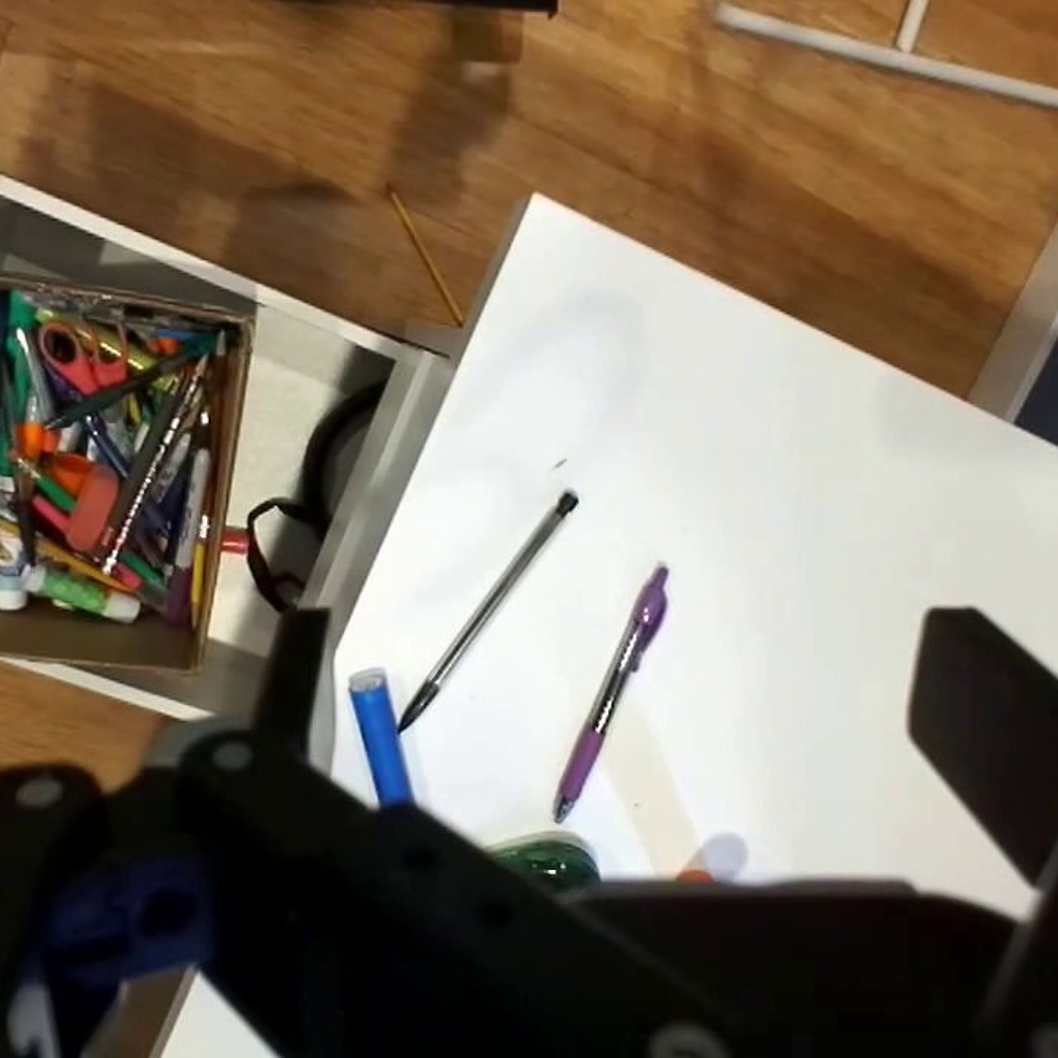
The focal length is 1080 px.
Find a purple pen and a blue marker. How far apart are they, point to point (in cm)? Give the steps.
Purple pen: pixel (653, 604), depth ~ 54.0 cm
Blue marker: pixel (372, 681), depth ~ 53.1 cm
Gap in the image plane ~ 14.5 cm
Depth gap = 54.0 - 53.1 = 0.9 cm
Straight-line distance = sqrt(gap in the image plane**2 + depth gap**2) = sqrt(14.5**2 + 0.9**2) = 14.5 cm
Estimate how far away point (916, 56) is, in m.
1.264
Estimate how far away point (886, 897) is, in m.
0.097
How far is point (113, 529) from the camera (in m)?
0.729
